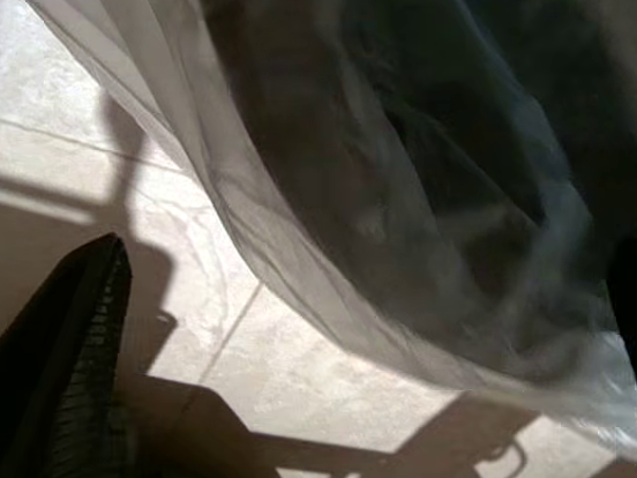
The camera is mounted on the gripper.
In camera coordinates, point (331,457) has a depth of 69 cm.
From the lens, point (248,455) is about 66 cm away.
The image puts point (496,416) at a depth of 70 cm.
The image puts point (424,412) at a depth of 68 cm.
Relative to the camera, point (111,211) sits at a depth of 47 cm.
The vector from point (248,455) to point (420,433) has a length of 16 cm.
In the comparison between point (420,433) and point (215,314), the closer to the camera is point (215,314).
